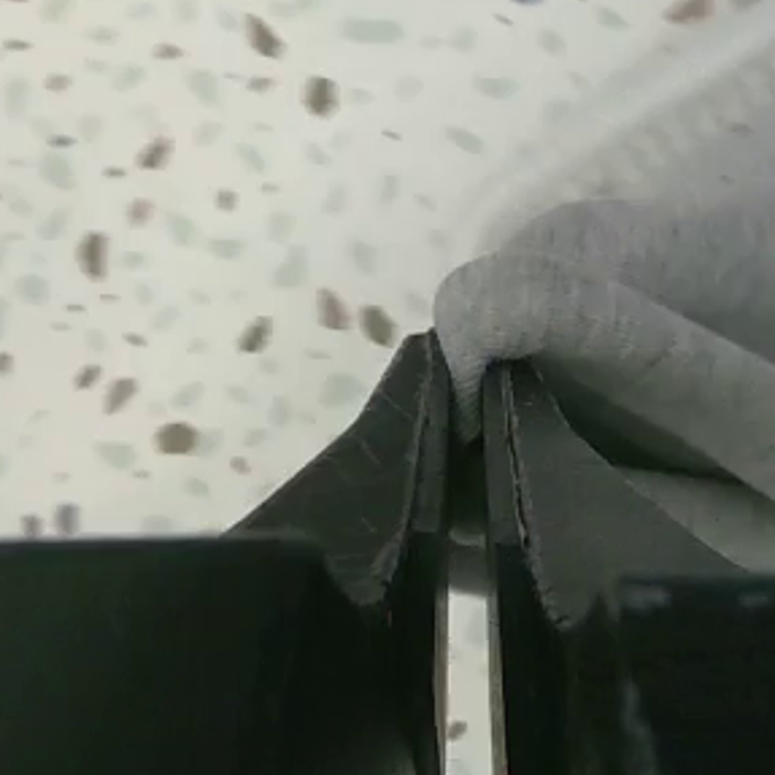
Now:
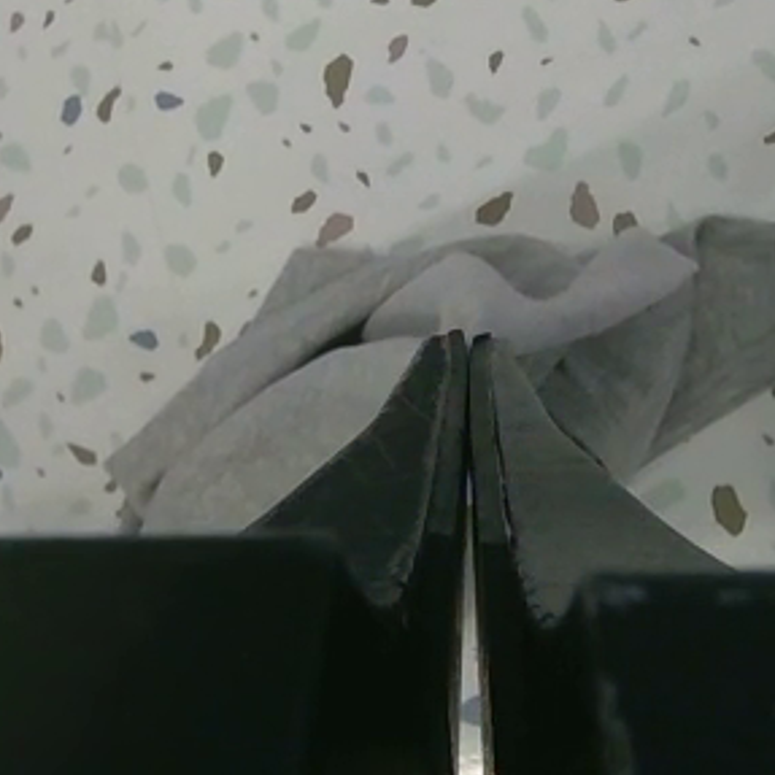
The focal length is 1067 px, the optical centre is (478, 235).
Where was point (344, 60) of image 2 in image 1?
[95, 236]
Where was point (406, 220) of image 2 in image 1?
[180, 367]
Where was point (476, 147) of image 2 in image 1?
[227, 282]
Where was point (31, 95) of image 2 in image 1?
out of view
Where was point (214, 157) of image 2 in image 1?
out of view
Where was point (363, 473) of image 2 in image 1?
on the gripper
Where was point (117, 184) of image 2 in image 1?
out of view
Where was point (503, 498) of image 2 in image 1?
on the gripper
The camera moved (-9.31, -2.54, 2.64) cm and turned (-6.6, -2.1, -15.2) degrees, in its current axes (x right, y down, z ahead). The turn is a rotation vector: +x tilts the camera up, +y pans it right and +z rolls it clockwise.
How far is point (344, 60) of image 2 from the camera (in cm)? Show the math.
In image 1: (95, 236)
Lens distortion: small
Without the rotation = (95, 236) rotated by (6.6, 2.1, 15.2) degrees = (163, 19)
Disparity in x = 163 - 344 = -181 px
Pixels from centre = 163 - 478 = -315 px
Depth = (focal length · move right - pixels from centre · move ahead) / disparity = (1067 · (-9.31) - (-315) · 2.64) / (-181) = (-9933.77 - (-831.6)) / (-181) = -9102.17 / (-181) = 50.3 cm
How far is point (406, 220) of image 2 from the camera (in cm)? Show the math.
In image 1: (180, 367)
Lens distortion: small
Without the rotation = (180, 367) rotated by (6.6, 2.1, 15.2) degrees = (215, 168)
Disparity in x = 215 - 406 = -191 px
Pixels from centre = 215 - 478 = -263 px
Depth = (focal length · move right - pixels from centre · move ahead) / disparity = (1067 · (-9.31) - (-263) · 2.64) / (-191) = (-9933.77 - (-694.32)) / (-191) = -9239.45 / (-191) = 48.4 cm
